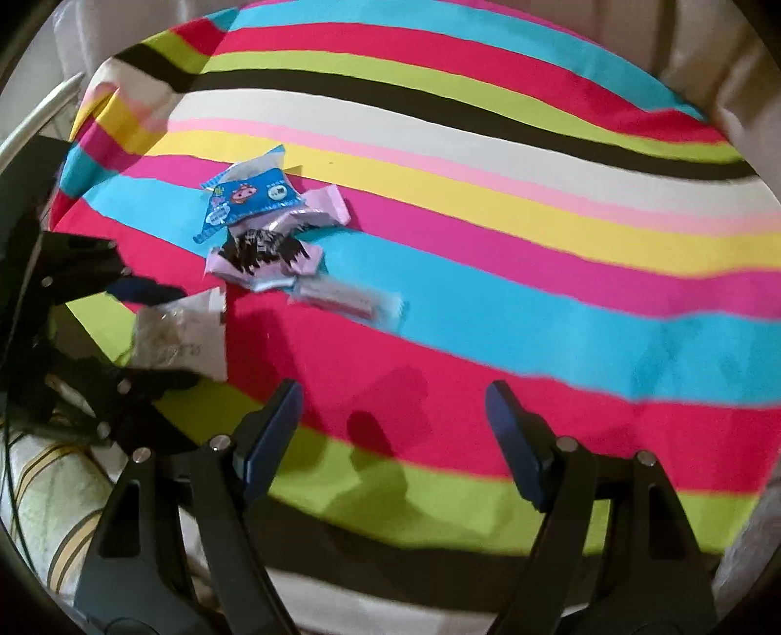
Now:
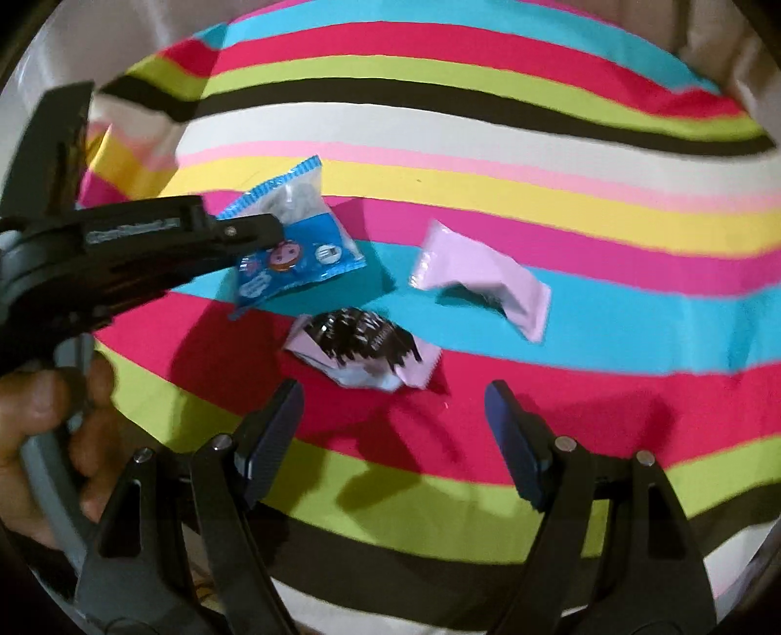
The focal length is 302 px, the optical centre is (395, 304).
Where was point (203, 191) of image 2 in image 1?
[180, 155]
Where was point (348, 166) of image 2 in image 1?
[289, 146]
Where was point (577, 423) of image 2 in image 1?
[401, 379]
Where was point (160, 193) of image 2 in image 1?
[147, 151]
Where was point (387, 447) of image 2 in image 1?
[233, 354]
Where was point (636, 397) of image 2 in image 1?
[484, 375]
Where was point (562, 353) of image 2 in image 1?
[404, 313]
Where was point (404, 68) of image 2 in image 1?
[367, 67]
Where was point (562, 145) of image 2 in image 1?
[490, 143]
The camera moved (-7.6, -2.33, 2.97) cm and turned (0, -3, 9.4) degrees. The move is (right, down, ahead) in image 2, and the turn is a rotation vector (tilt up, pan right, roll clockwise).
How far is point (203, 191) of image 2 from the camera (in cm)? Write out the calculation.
In image 1: (180, 155)
Lens distortion: too large to triangulate
Depth by eye ≈ 23.2 cm
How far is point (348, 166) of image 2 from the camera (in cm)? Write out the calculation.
In image 1: (289, 146)
Lens distortion: too large to triangulate
Depth by eye ≈ 23.0 cm
